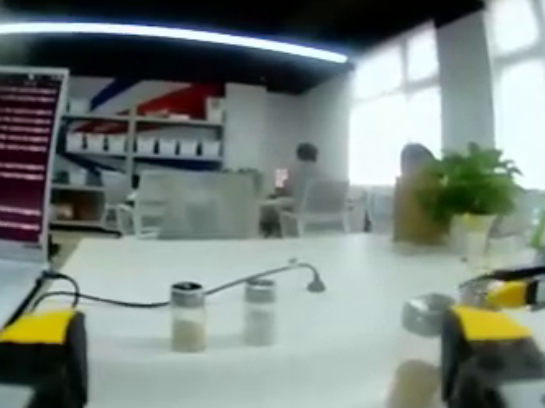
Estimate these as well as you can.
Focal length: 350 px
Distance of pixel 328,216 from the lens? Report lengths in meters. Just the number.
2.87
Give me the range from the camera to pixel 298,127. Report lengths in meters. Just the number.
5.70
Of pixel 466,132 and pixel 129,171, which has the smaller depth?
pixel 466,132
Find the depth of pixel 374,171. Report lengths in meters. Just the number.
4.11
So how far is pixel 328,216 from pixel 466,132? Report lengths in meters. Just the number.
1.49
